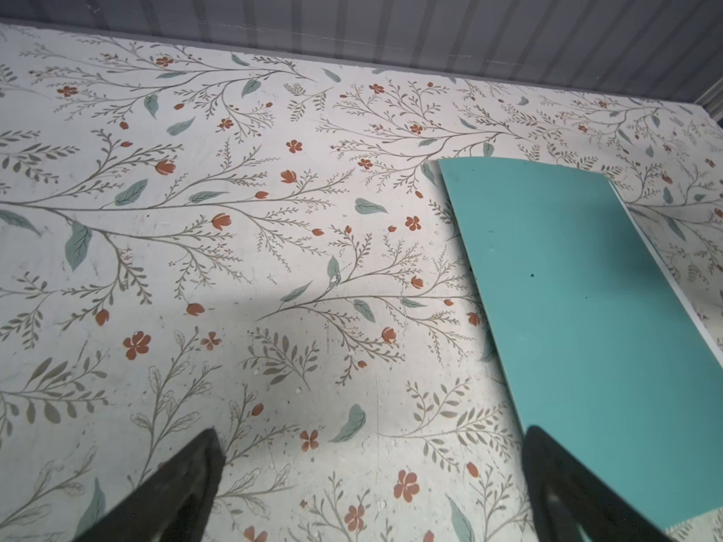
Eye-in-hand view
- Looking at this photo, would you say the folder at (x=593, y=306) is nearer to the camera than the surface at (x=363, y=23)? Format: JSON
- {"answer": true}
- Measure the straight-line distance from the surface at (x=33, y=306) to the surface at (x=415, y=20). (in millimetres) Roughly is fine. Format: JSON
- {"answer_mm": 485}
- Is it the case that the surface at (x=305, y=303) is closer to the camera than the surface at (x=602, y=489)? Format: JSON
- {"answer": false}
